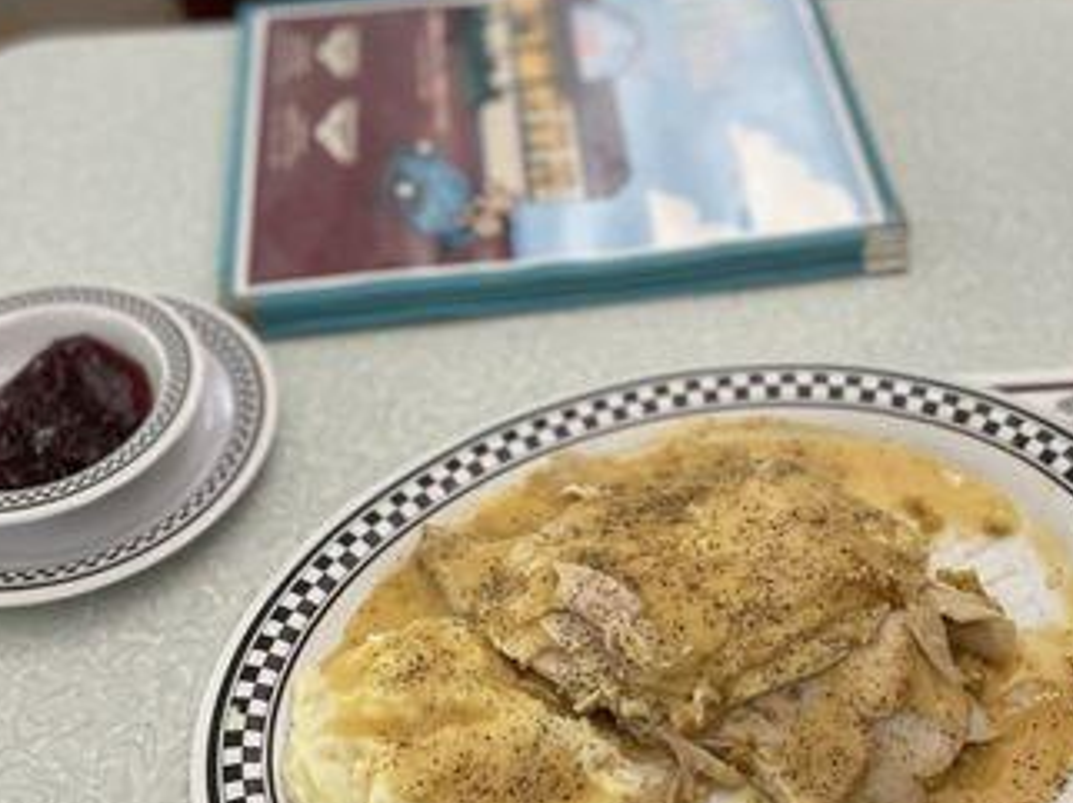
Input: i need the depth for the white saucer @ 94,524
Output: 703 millimeters
Input: Does the gap between the lens and the menu brochure @ 544,144 exceed 2000 millimeters?
Output: no
Input: The surface at 424,188 — depth?
Output: 841 millimeters
Input: How far back from the lens is the surface at 564,334?
Output: 793 millimeters
Input: Now find how far the menu brochure @ 544,144 is from the white saucer @ 94,524.
Output: 268 millimeters
Input: From where this photo was taken, how far away is the surface at 41,528?
Output: 694 millimeters
Input: Tell me the distance between the camera and the surface at 341,448.
Output: 753 millimeters
